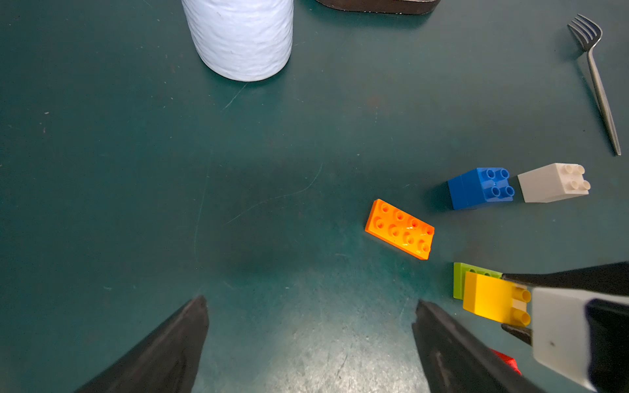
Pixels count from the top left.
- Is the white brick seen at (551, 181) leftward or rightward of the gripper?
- right
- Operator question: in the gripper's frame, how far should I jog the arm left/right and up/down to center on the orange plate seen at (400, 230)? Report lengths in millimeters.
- right by 83mm, then down by 36mm
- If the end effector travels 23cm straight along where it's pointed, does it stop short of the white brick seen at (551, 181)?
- no
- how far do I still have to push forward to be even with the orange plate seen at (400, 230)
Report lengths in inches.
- 4in
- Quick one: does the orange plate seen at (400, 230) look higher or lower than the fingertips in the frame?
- higher
